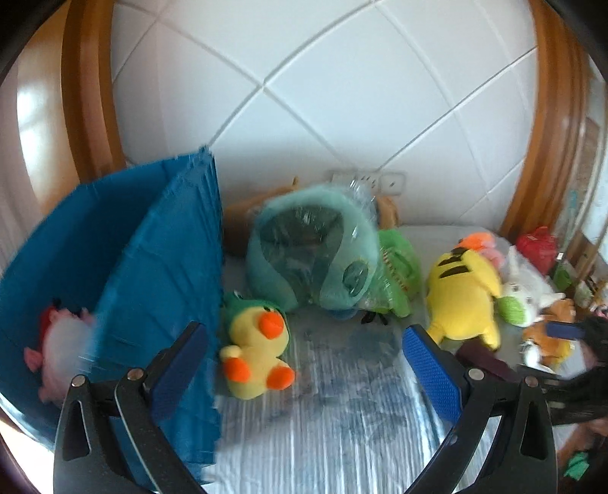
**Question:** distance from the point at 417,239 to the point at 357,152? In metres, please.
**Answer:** 0.337

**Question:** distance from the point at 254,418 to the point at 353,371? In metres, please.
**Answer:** 0.198

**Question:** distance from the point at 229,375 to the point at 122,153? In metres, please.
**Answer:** 0.649

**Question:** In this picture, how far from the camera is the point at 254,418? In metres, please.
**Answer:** 0.317

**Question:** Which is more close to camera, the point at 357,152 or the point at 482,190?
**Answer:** point at 357,152

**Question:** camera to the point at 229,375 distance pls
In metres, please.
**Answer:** 0.298

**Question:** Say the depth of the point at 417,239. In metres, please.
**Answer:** 0.704

